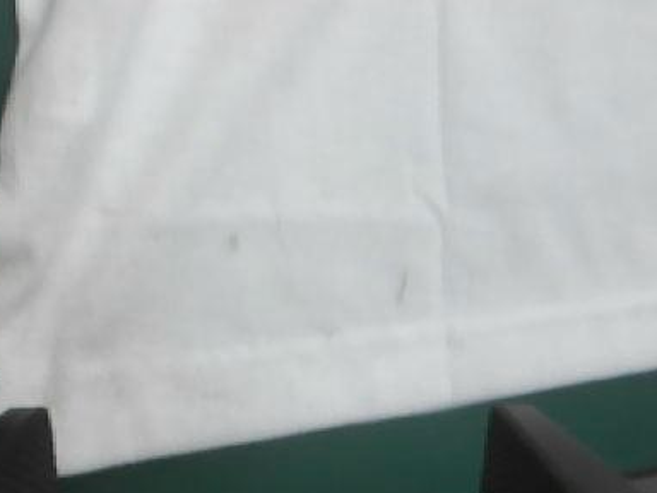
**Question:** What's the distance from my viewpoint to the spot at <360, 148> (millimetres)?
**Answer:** 222 mm

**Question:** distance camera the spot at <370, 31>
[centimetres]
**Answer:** 22.1 cm

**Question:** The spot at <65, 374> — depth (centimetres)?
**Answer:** 20.1 cm

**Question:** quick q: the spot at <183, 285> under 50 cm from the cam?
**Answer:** Yes

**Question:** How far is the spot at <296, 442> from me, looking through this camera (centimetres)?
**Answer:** 22.2 cm

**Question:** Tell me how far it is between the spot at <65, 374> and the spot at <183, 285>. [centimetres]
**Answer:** 3.6 cm

